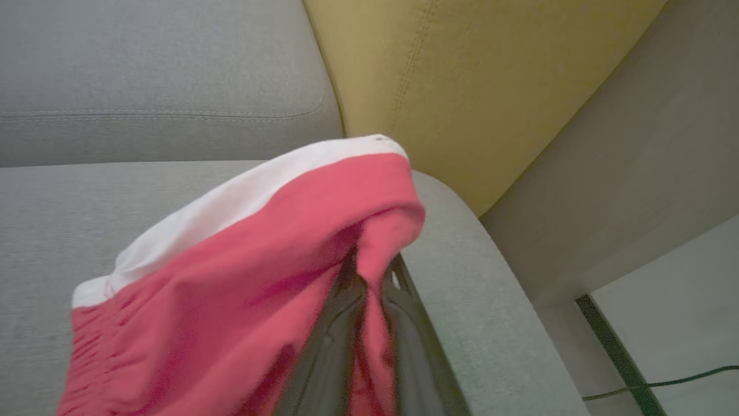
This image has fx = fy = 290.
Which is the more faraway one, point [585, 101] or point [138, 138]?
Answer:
point [585, 101]
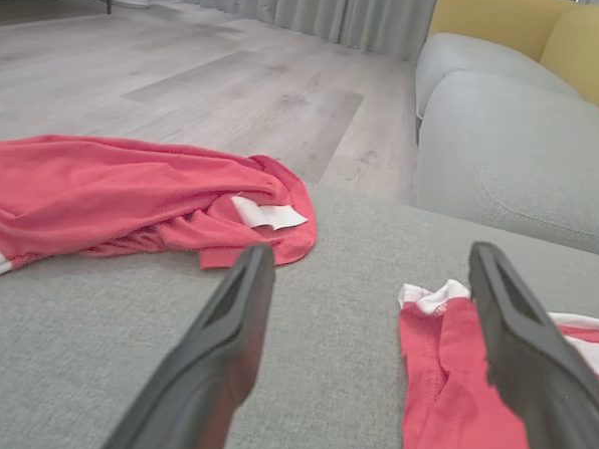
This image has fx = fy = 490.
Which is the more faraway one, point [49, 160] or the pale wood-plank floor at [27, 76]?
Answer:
the pale wood-plank floor at [27, 76]
